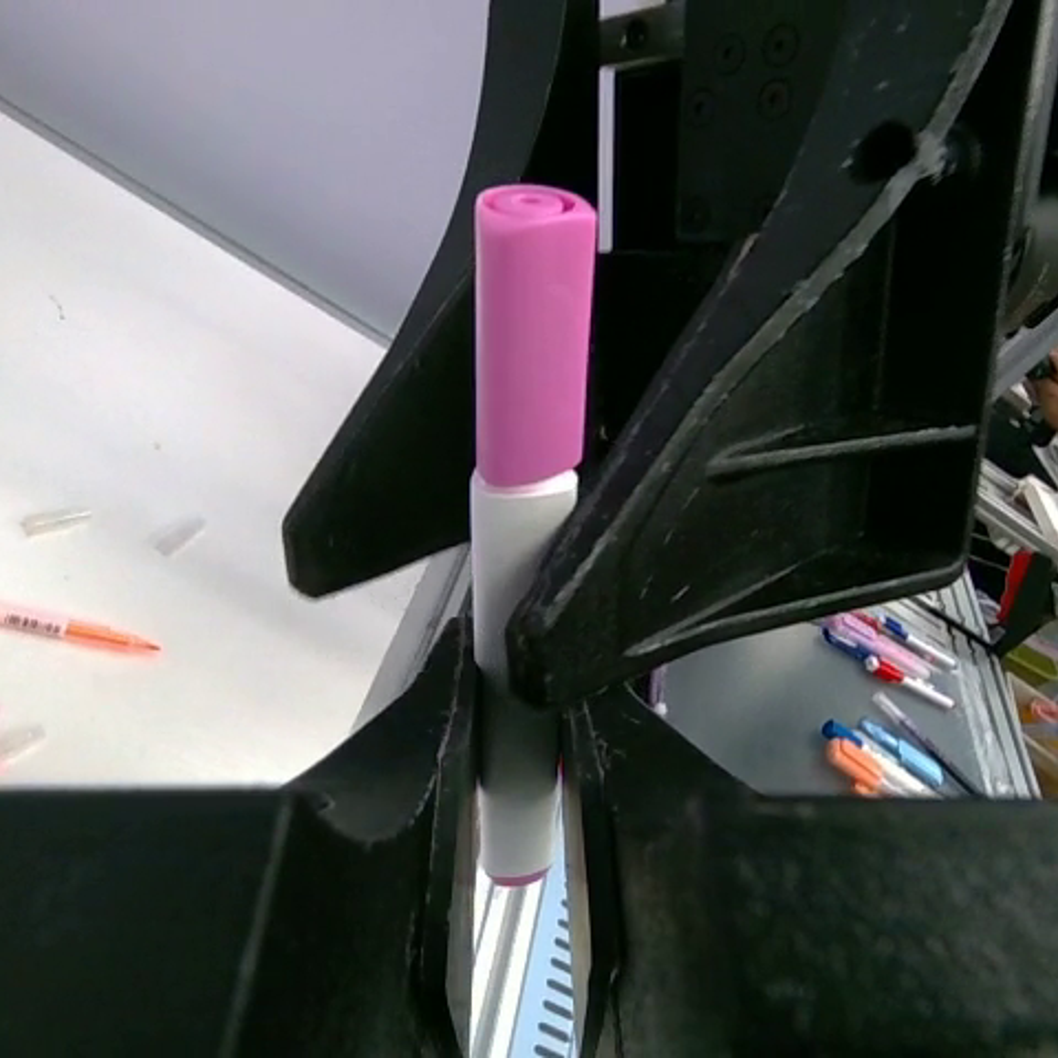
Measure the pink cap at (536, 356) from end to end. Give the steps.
True size ≈ 3.2 cm
Opposite edges: (536, 188), (536, 481)
Size in pixels = 481 - 188 = 293 px
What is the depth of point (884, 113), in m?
0.108
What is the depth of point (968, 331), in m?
0.124
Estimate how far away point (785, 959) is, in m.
0.033
